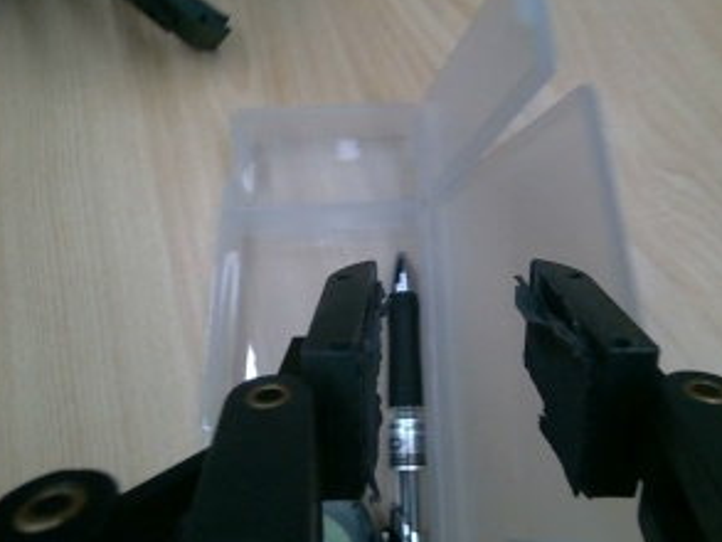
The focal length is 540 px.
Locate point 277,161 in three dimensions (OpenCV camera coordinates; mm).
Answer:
(-33, -44, 219)

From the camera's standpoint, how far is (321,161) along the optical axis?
217mm

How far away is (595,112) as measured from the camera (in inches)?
8.35

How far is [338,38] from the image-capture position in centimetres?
23.9

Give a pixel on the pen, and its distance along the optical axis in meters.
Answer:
[402, 338], 0.184 meters

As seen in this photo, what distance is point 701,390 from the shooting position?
66 millimetres

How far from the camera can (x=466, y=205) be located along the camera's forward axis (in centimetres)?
20.4

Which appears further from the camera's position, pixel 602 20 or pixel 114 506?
pixel 602 20

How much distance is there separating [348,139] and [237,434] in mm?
172

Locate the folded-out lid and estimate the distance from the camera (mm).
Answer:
(540, 205), 200 mm

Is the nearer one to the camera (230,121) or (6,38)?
(230,121)

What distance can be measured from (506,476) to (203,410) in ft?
0.338

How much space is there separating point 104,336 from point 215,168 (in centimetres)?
7.6

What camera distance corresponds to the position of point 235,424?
0.213ft

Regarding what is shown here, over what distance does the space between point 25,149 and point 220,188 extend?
0.086 meters

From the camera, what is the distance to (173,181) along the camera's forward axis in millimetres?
221

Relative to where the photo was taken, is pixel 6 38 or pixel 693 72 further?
pixel 6 38

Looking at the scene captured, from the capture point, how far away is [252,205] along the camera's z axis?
0.213 metres

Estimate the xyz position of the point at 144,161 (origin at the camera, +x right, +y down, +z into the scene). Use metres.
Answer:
(-0.087, -0.045, 0.225)
